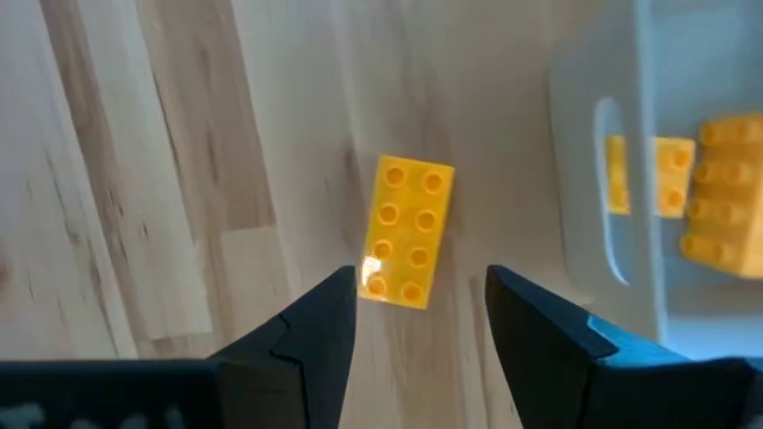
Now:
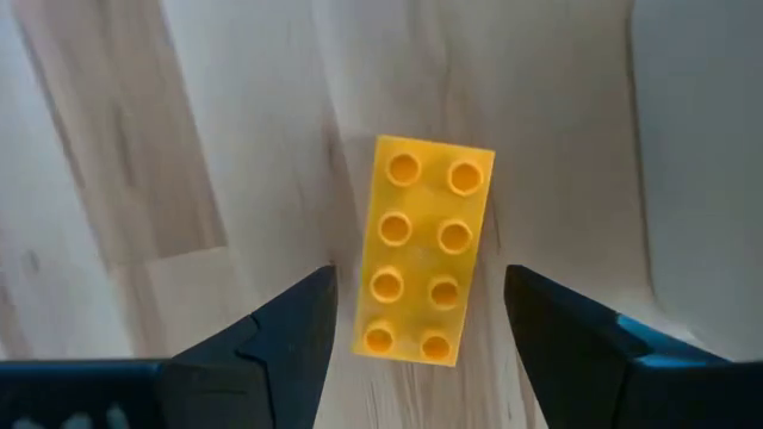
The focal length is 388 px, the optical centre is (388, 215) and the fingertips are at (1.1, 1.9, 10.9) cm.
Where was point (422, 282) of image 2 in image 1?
[404, 250]
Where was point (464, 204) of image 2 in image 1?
[433, 200]
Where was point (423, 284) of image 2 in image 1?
[405, 250]
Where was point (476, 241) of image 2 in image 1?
[439, 224]
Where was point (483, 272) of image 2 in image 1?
[447, 245]
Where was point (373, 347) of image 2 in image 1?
[372, 291]
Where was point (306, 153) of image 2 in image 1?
[332, 163]
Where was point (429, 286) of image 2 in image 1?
[409, 252]
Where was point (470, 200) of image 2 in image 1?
[436, 198]
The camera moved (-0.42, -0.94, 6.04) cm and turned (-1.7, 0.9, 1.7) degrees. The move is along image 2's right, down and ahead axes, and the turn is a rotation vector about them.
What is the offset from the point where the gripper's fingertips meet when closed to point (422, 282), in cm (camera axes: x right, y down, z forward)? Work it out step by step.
Same point in image 1: (404, 250)
Lens distortion: small
With the camera's turn undone = (404, 250) rotated by (1.7, -0.9, -1.7) degrees = (399, 238)
Shift in y = 238 - 282 = -44 px
Pixels from centre = 238 - 215 = 23 px
Depth = (focal length * move down - pixels from centre * move ahead) / shift = (388 * (-0.94) - 23 * 6.04) / (-44) = (-364.72 - 138.92) / (-44) = -503.64 / (-44) = 11.4 cm
Right of the camera = (x - centre x) * depth / focal length = (422 - 388) * 11.4 / 388 = 1.0 cm
Down from the camera = (y - centre y) * depth / focal length = (282 - 215) * 11.4 / 388 = 2.0 cm
Offset = (right, down, depth) - fingertips = (1.0, 2.0, 11.4) - (1.1, 1.9, 10.9) = (-0.1, 0.1, 0.5) cm
Is that point where the fingertips would close? yes
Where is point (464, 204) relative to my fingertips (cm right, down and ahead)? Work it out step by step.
Same point in image 1: (433, 200)
Lens distortion: small
With the camera's turn undone = (433, 200) rotated by (1.7, -0.9, -1.7) degrees = (426, 187)
Shift in x = 426 - 464 = -38 px
Pixels from centre = 426 - 388 = 38 px
Depth = (focal length * move right - pixels from centre * move ahead) / shift = (388 * (-0.42) - 38 * 6.04) / (-38) = (-162.96 - 229.52) / (-38) = -392.48 / (-38) = 10.3 cm
Right of the camera = (x - centre x) * depth / focal length = (464 - 388) * 10.3 / 388 = 2.0 cm
Down from the camera = (y - centre y) * depth / focal length = (204 - 215) * 10.3 / 388 = -0.3 cm
Offset = (right, down, depth) - fingertips = (2.0, -0.3, 10.3) - (1.1, 1.9, 10.9) = (0.9, -2.2, -0.6) cm
Is that point where the fingertips would close? no
